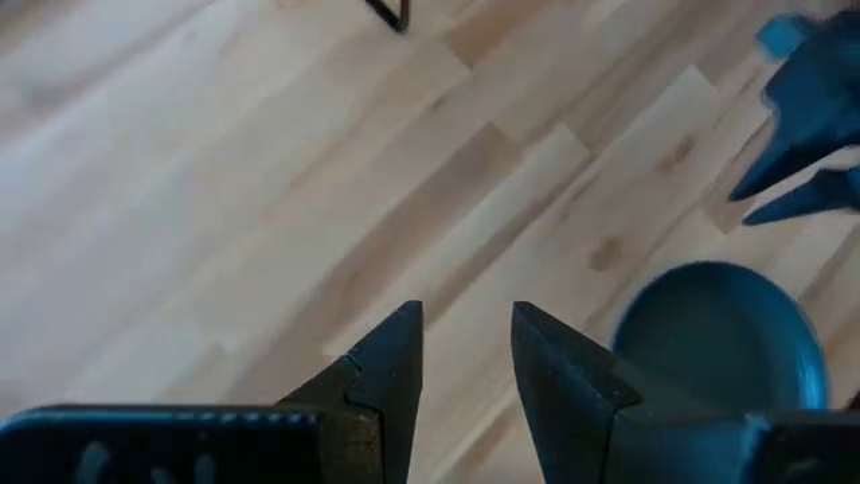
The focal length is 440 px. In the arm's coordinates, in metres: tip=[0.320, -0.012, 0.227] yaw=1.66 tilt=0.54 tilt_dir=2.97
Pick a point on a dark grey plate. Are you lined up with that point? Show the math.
Dark grey plate: pixel (715, 330)
Spot straight below the gripper: (399, 322)
Offset right in the image: about 0.272 m
Offset up in the image: about -0.007 m
Image right, in the arm's axes = (cos(yaw), sin(yaw)) = (cos(1.66), sin(1.66)) = (-0.089, 0.996)
Image up, in the arm's axes = (-sin(yaw), cos(yaw)) = (-0.996, -0.089)
Move = offset right * image right + offset up * image up = 0.272 * (-0.089, 0.996) + (-0.007) * (-0.996, -0.089) = (-0.017, 0.272) m
Goal = tip + move = (0.320, -0.012) + (-0.017, 0.272) = (0.303, 0.260) m
Distance to move = sqrt((-0.017)^2 + 0.272^2) = 0.273 m
Lined up (within 0.02 m)? 0.273 >= 0.02, so no
